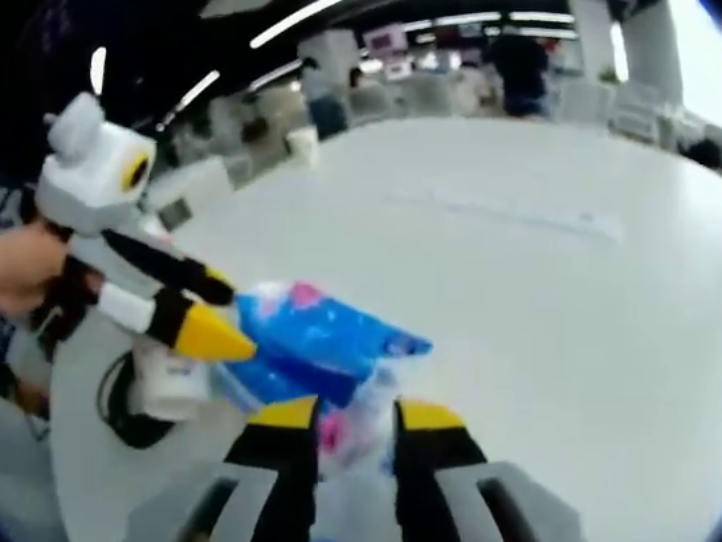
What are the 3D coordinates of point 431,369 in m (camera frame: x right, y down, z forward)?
(0.044, 0.060, 0.163)

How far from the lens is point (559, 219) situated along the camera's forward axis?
0.247 metres

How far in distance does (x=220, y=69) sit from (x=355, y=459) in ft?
17.659

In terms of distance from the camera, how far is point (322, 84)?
9.693 feet

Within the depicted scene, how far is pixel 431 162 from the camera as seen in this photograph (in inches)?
17.90

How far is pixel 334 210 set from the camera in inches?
14.90

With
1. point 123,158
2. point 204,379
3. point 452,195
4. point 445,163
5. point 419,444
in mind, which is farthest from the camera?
point 445,163

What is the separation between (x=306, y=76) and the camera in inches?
113.65

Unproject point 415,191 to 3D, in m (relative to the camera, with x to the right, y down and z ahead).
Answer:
(0.074, -0.108, 0.368)

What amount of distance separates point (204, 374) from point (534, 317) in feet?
0.753

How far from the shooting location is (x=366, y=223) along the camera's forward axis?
32.8 centimetres

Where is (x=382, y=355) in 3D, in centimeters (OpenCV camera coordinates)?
(1.3, 5.2, 16.7)

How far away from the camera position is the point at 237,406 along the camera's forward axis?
166mm

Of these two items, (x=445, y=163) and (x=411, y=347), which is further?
(x=445, y=163)

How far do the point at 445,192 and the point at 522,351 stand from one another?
0.247 metres

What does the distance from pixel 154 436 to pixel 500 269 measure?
0.311m

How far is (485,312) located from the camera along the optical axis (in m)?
0.186

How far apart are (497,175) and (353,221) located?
22.5cm

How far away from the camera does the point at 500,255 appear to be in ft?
0.751

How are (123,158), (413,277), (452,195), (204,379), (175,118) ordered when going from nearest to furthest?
(123,158) → (204,379) → (413,277) → (452,195) → (175,118)

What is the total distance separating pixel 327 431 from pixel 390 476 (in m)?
0.043

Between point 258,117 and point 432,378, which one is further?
point 258,117

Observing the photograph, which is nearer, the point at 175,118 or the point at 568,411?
the point at 568,411
